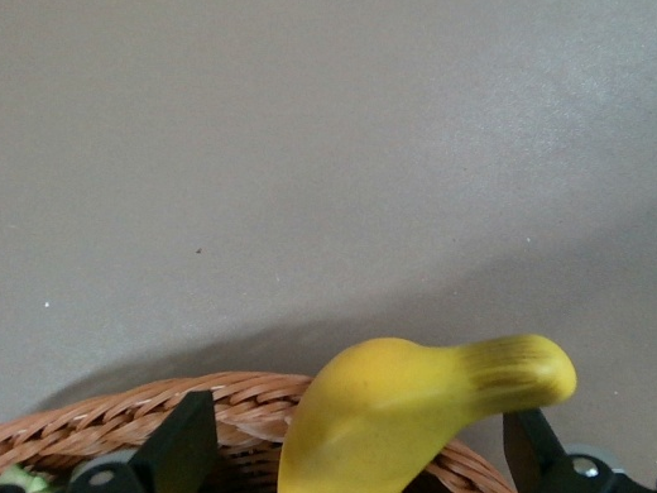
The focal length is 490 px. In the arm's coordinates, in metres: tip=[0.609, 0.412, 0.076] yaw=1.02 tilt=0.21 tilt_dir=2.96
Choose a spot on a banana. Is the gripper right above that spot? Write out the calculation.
Banana: pixel (409, 420)
Spot straight below the gripper: (359, 397)
Gap right in the picture: about 0.019 m
Gap up in the picture: about 0.006 m (measured in the arm's xy plane; from this camera angle, the point appears below the landing spot)
Picture right, in the arm's axes = (cos(yaw), sin(yaw)) = (cos(1.02), sin(1.02)) = (0.523, 0.852)
Picture up, in the arm's axes = (-sin(yaw), cos(yaw)) = (-0.852, 0.523)
Move = gap right * picture right + gap up * picture up = 0.019 * (0.523, 0.852) + 0.006 * (-0.852, 0.523) = (0.005, 0.019) m
Goal = tip + move = (0.609, 0.412) + (0.005, 0.019) = (0.614, 0.431) m
Distance to move = sqrt(0.005^2 + 0.019^2) = 0.01965 m
Lined up (within 0.02 m)? 0.01965 < 0.02, so yes
